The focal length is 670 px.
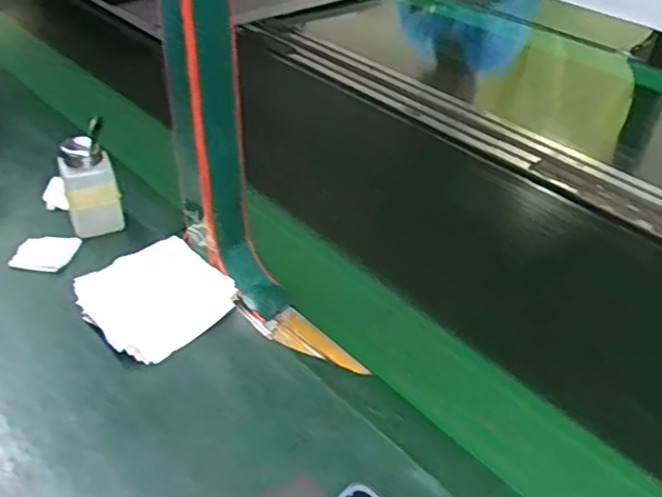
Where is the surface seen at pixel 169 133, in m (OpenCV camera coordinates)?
(-0.171, -0.122, 0.714)

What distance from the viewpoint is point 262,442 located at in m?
0.533

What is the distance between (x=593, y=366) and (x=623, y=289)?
12.7cm

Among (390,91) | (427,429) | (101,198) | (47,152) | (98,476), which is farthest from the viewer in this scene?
(390,91)

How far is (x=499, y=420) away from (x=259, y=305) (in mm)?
248

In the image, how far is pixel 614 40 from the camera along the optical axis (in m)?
1.480

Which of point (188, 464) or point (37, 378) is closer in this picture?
point (188, 464)

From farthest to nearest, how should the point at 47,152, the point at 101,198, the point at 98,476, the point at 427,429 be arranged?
the point at 47,152 → the point at 101,198 → the point at 427,429 → the point at 98,476

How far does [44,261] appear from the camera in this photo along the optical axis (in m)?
0.677

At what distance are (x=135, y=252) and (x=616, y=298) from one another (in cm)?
58.3

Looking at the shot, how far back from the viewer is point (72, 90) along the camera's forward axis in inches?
28.76

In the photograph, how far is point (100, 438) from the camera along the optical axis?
512 mm

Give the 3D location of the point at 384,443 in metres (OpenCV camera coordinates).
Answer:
(0.042, 0.154, 0.530)

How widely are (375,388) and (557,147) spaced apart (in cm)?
56.4

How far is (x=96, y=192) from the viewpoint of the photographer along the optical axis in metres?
0.667

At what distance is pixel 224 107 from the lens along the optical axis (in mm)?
636

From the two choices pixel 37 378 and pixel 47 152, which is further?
pixel 47 152

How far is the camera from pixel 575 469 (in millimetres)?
575

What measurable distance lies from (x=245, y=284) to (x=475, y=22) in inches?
58.80

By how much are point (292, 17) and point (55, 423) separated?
2.994ft

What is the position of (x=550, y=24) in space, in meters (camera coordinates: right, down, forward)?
(0.481, -0.489, 1.473)

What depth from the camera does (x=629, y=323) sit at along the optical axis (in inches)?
33.73

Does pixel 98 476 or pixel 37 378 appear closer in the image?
pixel 98 476
